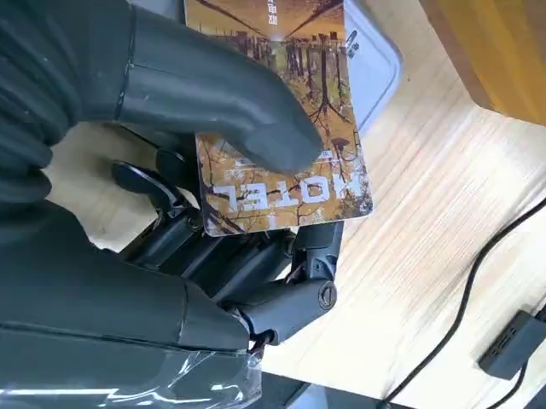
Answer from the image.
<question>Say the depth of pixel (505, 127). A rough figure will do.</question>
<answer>22 centimetres</answer>
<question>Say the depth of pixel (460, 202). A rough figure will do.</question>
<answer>23 centimetres</answer>
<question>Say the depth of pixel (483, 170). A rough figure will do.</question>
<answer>23 centimetres</answer>
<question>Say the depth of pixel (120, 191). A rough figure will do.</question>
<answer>17 centimetres</answer>
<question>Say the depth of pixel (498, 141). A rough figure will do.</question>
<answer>22 centimetres</answer>
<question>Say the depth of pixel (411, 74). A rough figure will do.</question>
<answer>18 centimetres</answer>
